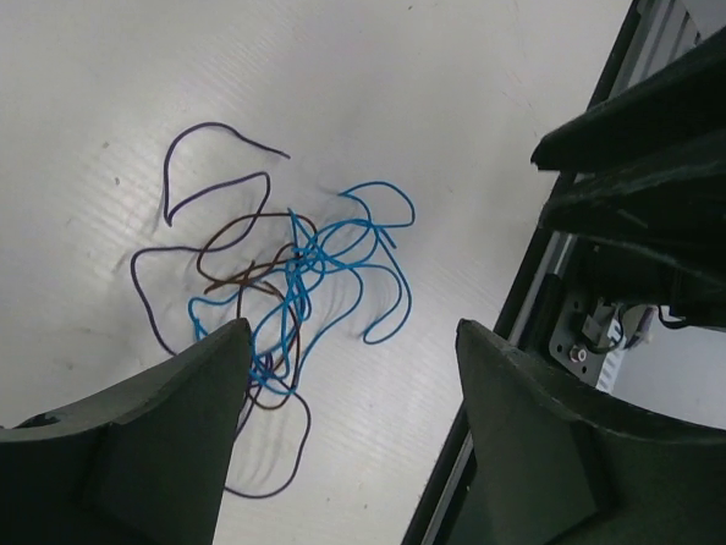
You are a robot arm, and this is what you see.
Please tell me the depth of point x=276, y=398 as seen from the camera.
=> Around 262 millimeters
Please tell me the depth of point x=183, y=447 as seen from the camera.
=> Around 92 millimeters
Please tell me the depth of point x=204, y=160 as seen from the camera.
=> Around 238 millimeters
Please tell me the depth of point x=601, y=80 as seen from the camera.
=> Around 426 millimeters
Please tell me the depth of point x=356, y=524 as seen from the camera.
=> Around 292 millimeters
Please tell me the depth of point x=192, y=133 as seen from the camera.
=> Around 234 millimeters
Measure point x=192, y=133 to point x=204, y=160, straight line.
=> Around 14 millimeters
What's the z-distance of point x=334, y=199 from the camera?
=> Around 280 millimeters
